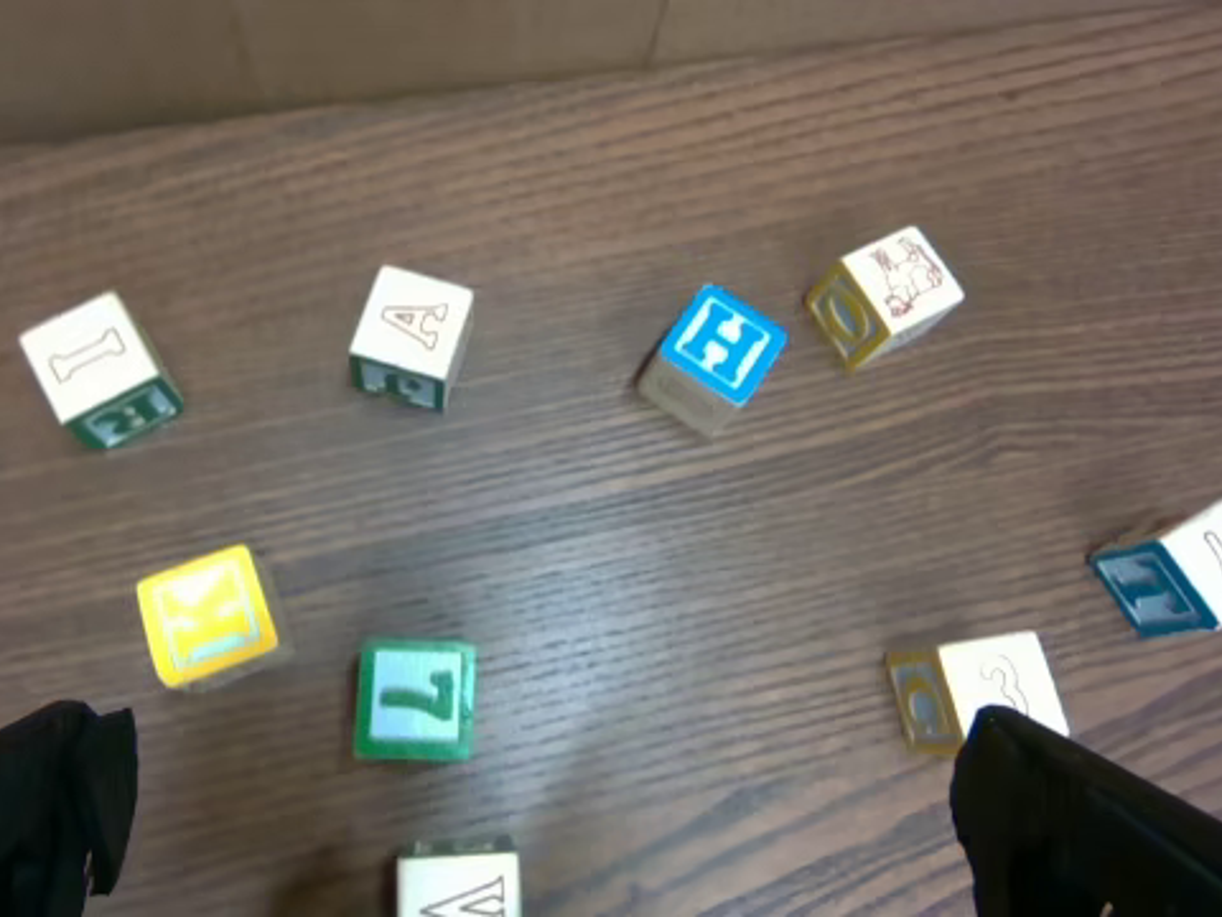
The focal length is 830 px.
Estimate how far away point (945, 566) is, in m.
0.266
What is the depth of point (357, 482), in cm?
25.9
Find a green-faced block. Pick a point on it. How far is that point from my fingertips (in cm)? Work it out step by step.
Where the fingertips would meet: pixel (503, 753), depth ~ 9.5 cm
Green-faced block: pixel (416, 686), depth ~ 21.3 cm
Ahead = object depth - fingertip depth = 21.3 - 9.5 = 11.8 cm
Right of the fingertips ~ -2.3 cm
Down from the fingertips ~ 2.4 cm
Total distance = sqrt(ahead**2 + right**2 + down**2) = sqrt(11.8**2 + (-2.3)**2 + 2.4**2) = 12.3 cm
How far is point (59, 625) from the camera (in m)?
0.240
